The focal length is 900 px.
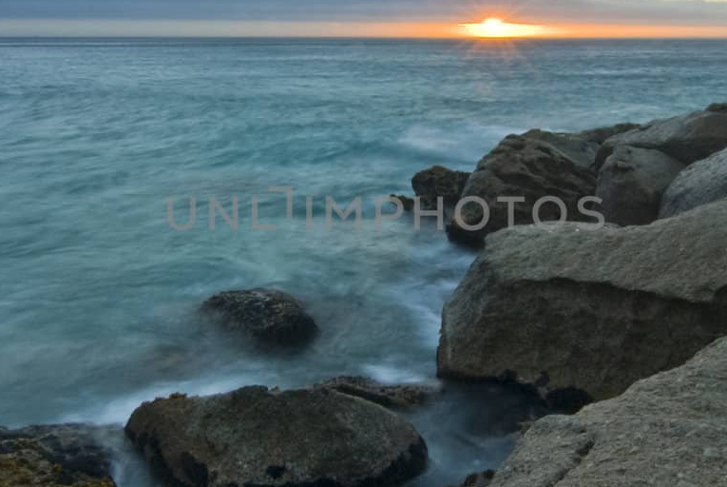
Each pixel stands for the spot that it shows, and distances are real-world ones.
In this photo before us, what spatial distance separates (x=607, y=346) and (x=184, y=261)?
658 centimetres

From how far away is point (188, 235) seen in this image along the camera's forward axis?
12535 mm

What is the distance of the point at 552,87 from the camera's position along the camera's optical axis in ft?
125

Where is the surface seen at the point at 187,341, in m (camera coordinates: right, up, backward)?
(-1.56, -0.87, -8.11)

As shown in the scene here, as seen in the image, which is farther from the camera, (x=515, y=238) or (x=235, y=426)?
(x=515, y=238)

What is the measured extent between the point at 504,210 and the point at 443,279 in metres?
1.14

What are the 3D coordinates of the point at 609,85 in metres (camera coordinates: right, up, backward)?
(11.44, 7.36, -41.29)

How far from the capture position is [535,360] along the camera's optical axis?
19.6 feet

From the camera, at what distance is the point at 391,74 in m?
50.2

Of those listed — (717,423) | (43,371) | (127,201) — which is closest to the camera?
(717,423)

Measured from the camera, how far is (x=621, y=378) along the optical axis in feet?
18.5

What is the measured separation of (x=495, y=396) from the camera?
625 cm

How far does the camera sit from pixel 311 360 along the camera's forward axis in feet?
25.0

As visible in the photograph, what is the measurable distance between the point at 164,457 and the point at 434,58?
74.3 metres

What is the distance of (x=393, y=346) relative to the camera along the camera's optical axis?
26.7 feet

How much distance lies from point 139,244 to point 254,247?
1547 millimetres

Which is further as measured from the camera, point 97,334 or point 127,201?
point 127,201

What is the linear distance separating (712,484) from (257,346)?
17.5 feet

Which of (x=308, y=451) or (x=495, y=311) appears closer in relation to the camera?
(x=308, y=451)

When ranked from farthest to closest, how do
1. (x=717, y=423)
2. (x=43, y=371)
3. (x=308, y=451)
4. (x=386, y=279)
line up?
(x=386, y=279)
(x=43, y=371)
(x=308, y=451)
(x=717, y=423)

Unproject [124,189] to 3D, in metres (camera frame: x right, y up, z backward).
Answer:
(-4.26, 0.97, -16.11)

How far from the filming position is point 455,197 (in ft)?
41.0

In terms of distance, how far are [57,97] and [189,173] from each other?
20.1 metres
